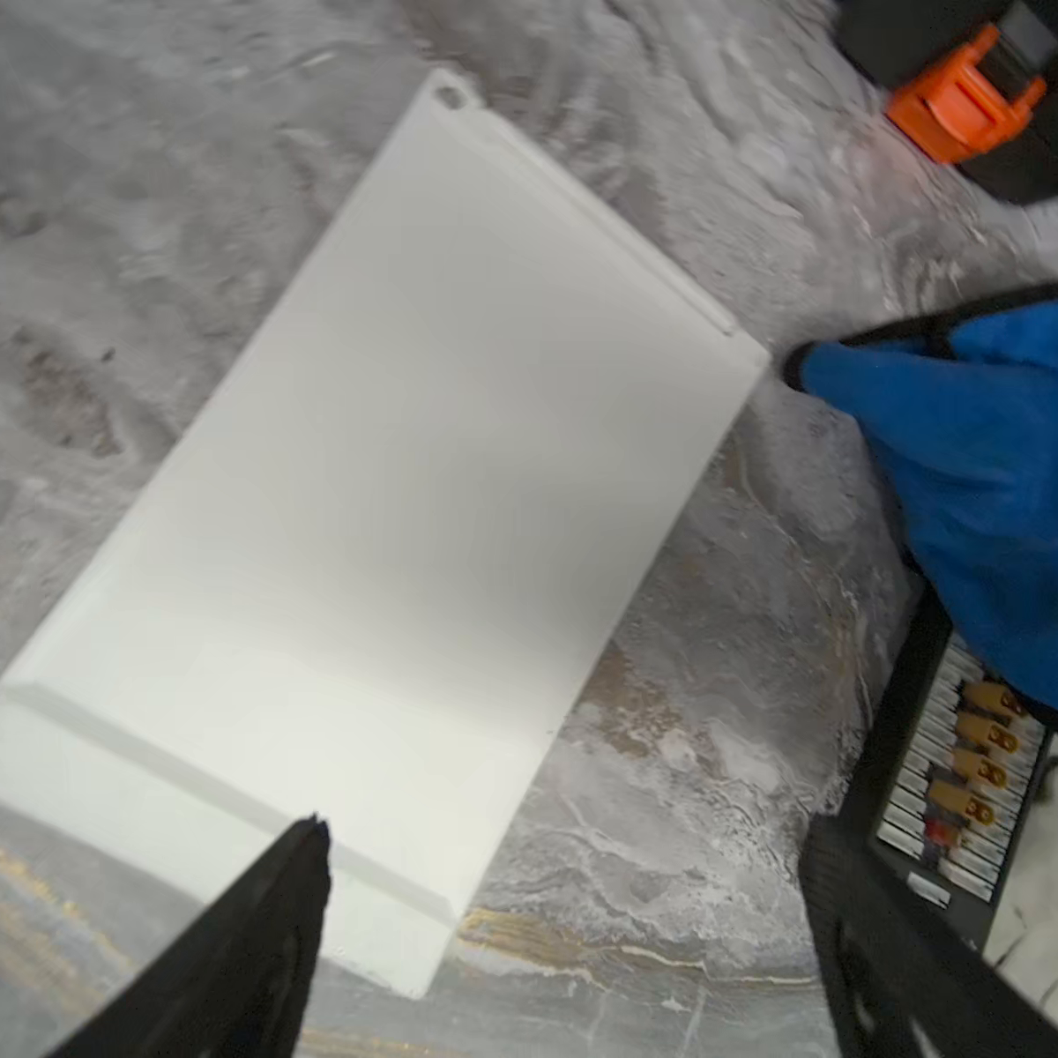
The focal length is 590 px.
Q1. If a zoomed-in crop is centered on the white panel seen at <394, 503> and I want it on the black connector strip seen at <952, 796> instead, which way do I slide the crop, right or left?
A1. right

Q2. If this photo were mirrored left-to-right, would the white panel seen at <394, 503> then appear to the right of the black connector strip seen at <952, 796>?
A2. yes

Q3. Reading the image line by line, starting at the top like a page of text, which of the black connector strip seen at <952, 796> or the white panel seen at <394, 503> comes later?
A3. the black connector strip

